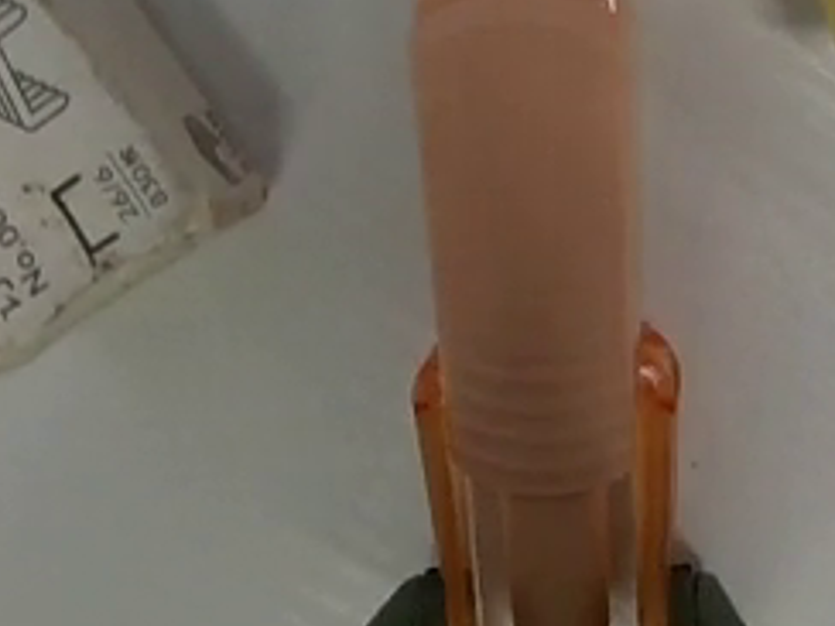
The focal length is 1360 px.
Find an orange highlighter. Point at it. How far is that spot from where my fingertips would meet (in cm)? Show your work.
Where the fingertips would meet: pixel (568, 602), depth ≈ 14.9 cm
Orange highlighter: pixel (545, 398), depth ≈ 12.5 cm
Forward = object depth - fingertip depth = 12.5 - 14.9 = -2.4 cm
Right of the fingertips ≈ -0.1 cm
Down from the fingertips ≈ -2.2 cm
Total distance = sqrt(forward^2 + right^2 + down^2) = sqrt((-2.4)^2 + (-0.1)^2 + (-2.2)^2) = 3.3 cm
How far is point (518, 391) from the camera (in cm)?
12.5
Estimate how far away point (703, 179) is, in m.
0.13
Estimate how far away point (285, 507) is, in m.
0.15
